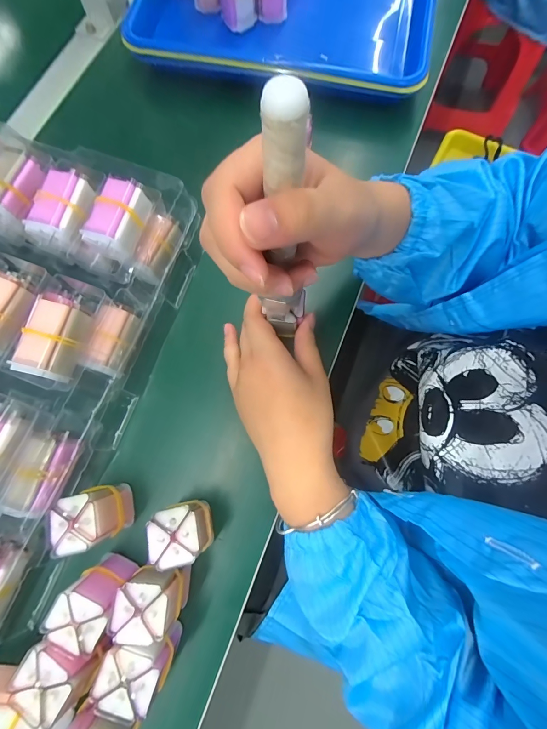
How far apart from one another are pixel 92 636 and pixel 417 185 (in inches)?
14.00

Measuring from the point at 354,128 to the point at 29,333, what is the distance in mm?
426

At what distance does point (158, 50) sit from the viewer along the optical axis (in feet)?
1.141

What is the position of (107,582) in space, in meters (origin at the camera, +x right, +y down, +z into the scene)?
(-0.113, 0.148, 0.223)

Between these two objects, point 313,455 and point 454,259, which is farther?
point 454,259

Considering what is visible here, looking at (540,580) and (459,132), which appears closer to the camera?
(540,580)

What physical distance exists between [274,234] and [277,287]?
0.127ft

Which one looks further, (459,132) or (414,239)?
(459,132)

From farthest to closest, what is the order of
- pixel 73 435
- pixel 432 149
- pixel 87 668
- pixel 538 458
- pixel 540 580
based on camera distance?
pixel 432 149 > pixel 73 435 > pixel 87 668 > pixel 538 458 > pixel 540 580

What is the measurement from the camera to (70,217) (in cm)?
26.6

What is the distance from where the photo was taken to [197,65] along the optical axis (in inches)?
13.96

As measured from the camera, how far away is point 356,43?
39.9 cm

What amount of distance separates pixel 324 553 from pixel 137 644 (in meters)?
0.125

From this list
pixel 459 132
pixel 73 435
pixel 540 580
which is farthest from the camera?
pixel 459 132

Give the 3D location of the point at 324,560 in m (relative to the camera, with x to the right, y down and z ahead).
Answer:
(0.034, 0.128, 0.214)

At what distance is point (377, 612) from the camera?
20.8cm

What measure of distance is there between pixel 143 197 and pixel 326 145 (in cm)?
27.6

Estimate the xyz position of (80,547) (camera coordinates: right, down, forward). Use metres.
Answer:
(-0.124, 0.118, 0.211)

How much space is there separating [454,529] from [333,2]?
587mm

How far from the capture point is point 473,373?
0.217m

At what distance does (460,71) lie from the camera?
1267mm

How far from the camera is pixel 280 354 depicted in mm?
239

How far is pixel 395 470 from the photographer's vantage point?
1.057 feet
